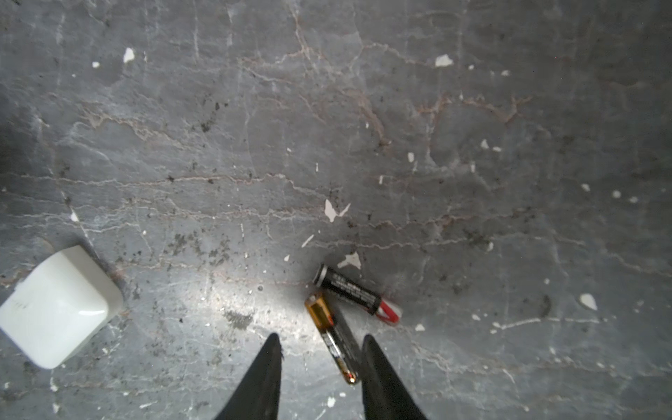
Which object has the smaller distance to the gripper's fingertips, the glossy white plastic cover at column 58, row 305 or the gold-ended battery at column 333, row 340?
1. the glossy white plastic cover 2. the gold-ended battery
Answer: 2
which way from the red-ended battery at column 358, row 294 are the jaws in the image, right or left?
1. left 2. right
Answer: 1
